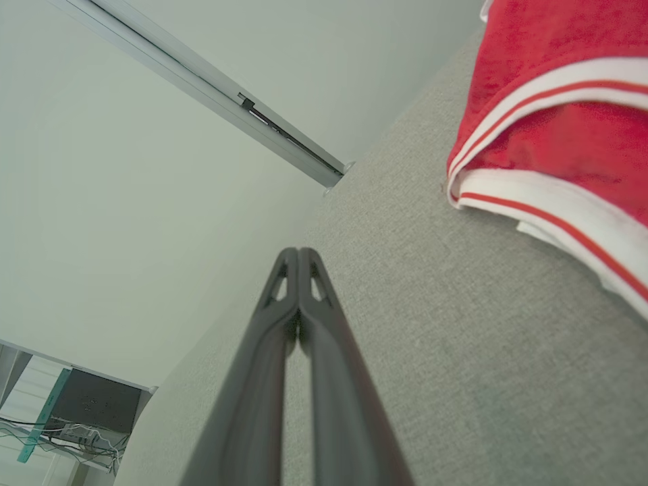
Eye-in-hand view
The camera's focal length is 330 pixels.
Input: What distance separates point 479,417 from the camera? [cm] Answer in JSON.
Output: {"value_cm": 15.3}
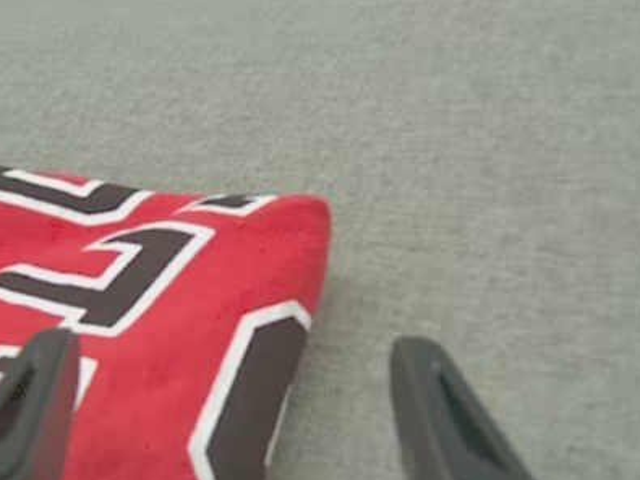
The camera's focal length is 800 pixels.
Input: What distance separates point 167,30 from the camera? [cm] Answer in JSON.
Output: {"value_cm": 29.2}
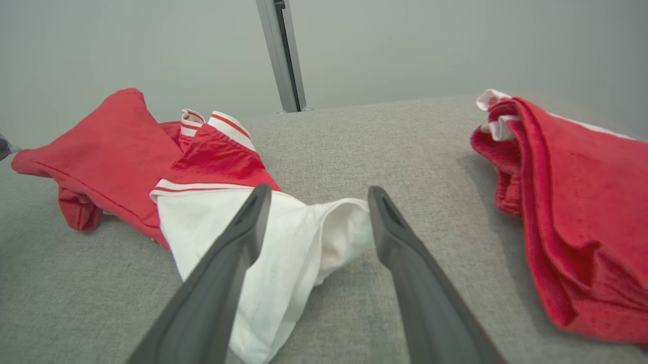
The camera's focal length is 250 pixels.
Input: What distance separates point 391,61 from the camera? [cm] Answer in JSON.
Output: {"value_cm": 57.3}
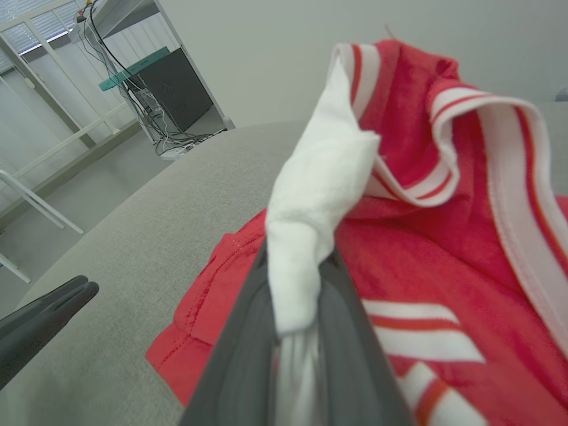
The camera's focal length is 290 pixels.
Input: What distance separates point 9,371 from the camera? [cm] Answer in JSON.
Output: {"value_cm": 18.4}
